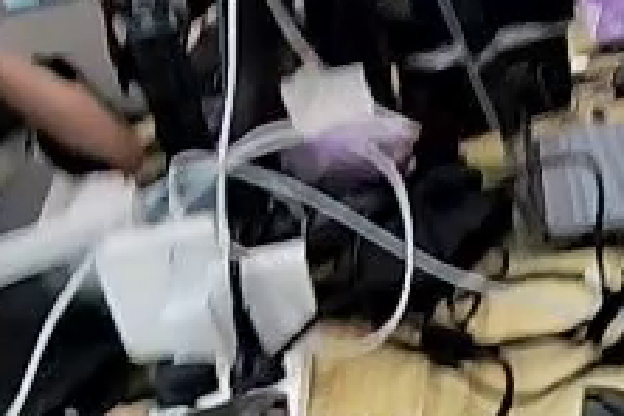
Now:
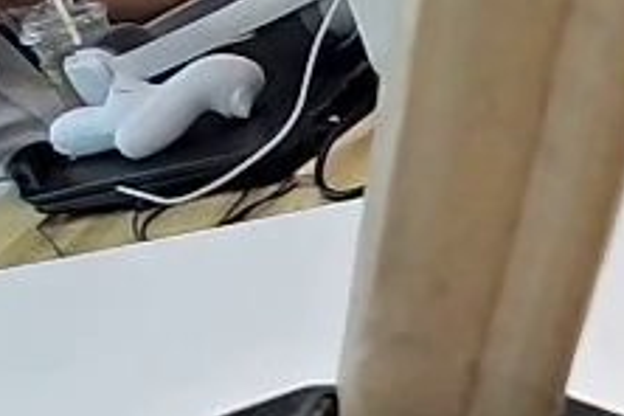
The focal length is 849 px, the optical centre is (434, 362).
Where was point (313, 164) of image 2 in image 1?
out of view
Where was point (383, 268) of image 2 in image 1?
moved
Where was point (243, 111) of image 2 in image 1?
out of view
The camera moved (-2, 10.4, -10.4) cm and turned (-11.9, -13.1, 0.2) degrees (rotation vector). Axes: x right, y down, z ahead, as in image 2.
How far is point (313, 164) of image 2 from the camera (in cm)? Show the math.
In image 1: out of view, so can't triangulate
Estimated depth ~ 62.3 cm
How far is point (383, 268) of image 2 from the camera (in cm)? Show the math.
In image 1: it moved, so can't triangulate
Estimated depth ~ 7.9 cm
